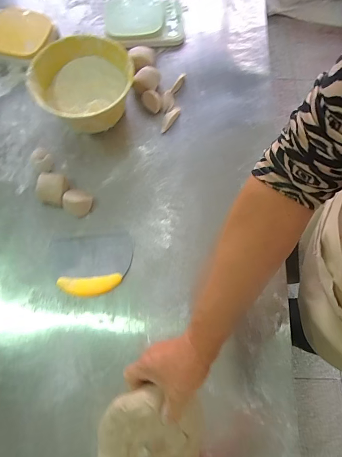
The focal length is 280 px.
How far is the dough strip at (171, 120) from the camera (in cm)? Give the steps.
Edges: (179, 107), (160, 132)
Real span ≈ 7.1 cm
Span in pixels = √((179 − 160)² + (132 − 107)²) = 31 px
Distance = focal length × real span / span in pixels = 280 × 7.1 / 31 = 64.1 cm
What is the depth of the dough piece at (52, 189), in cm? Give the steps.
Edges: (53, 172), (53, 206)
Real span ≈ 6.8 cm
Span in pixels = 206 − 172 = 34 px
Distance = focal length × real span / span in pixels = 280 × 6.8 / 34 = 56.0 cm
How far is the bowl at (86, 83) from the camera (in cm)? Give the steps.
Edges: (26, 83), (132, 83)
Real span ≈ 22.8 cm
Span in pixels = 132 − 26 = 106 px
Distance = focal length × real span / span in pixels = 280 × 22.8 / 106 = 60.2 cm
